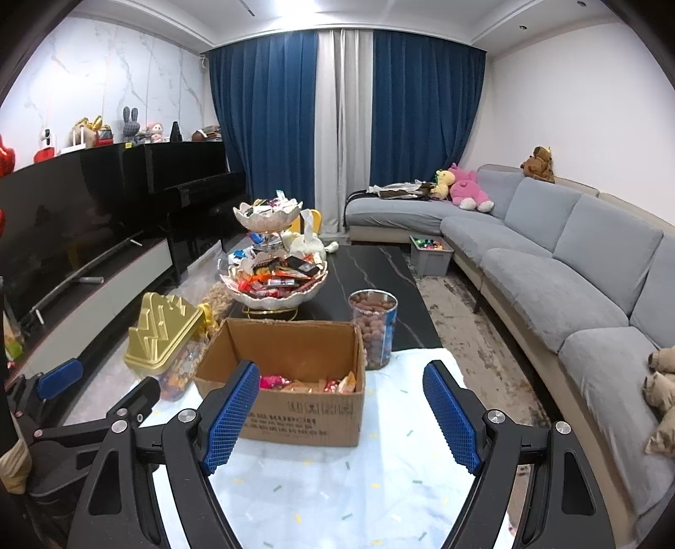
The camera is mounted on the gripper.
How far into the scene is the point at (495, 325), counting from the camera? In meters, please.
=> Approximately 1.27 m.
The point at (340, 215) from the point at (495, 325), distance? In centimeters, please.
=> Approximately 189 cm.
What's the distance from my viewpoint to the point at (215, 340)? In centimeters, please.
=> Approximately 38 cm.
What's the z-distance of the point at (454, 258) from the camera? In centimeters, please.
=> Approximately 170 cm.
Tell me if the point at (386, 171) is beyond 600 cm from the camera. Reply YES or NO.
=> NO.
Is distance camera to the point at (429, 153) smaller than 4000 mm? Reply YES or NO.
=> YES.
